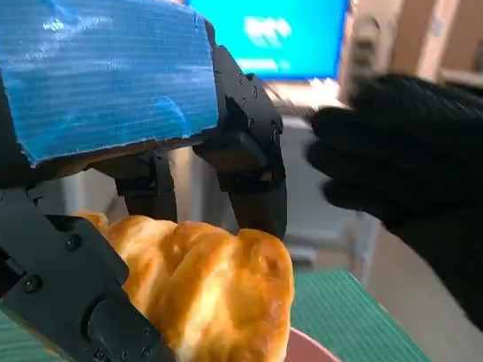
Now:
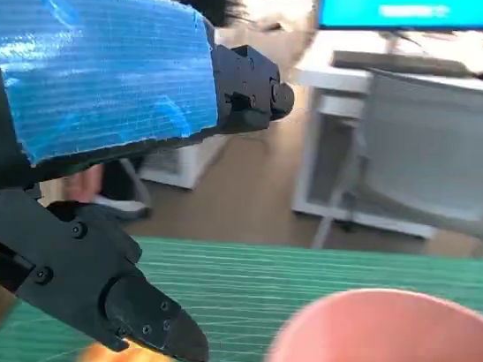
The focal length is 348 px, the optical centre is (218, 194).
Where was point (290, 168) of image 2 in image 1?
[186, 207]
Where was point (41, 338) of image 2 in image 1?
out of view
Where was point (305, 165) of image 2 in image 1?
[196, 203]
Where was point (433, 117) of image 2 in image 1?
[290, 152]
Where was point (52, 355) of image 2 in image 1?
out of view
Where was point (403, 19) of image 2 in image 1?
[260, 71]
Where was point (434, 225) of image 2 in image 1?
[307, 247]
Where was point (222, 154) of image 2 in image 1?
[118, 200]
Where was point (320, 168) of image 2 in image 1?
[209, 205]
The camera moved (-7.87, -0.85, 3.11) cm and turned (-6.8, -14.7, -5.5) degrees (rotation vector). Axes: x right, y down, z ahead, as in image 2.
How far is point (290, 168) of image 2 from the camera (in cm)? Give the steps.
In image 1: (186, 207)
Lens distortion: small
Corrected for the turn = (186, 207) rotated by (6.8, 14.7, 5.5) degrees = (277, 167)
Parallax in x = 277 - 290 = -13 px
Pixels from centre = 277 - 218 = 59 px
Depth = (focal length * move right - pixels from centre * move ahead) / parallax = (348 * (-7.87) - 59 * 3.11) / (-13) = (-2738.76 - 183.49) / (-13) = -2922.25 / (-13) = 224.8 cm
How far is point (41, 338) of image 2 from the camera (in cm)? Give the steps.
In image 1: out of view, so can't triangulate
Depth by eye ≈ 31.5 cm
